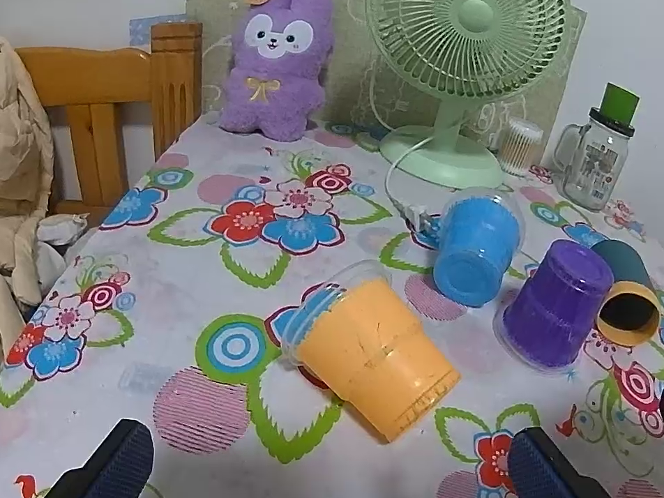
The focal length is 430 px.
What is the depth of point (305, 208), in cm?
41.2
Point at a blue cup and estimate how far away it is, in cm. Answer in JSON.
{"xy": [483, 221], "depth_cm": 31.7}
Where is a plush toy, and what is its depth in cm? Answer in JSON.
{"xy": [285, 38], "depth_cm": 47.1}
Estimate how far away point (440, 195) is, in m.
0.480
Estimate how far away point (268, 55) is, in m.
0.475
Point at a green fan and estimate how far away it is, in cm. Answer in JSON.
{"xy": [467, 4], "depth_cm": 32.1}
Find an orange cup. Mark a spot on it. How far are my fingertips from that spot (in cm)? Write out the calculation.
Where the fingertips would meet: at (325, 412), depth ≈ 13.1 cm
Orange cup: at (355, 331), depth ≈ 21.2 cm
Ahead = object depth - fingertip depth = 21.2 - 13.1 = 8.1 cm
Right of the fingertips ≈ 1.4 cm
Down from the fingertips ≈ -1.9 cm
Straight-line distance = √(ahead² + right² + down²) = √(8.1² + 1.4² + (-1.9)²) = 8.4 cm
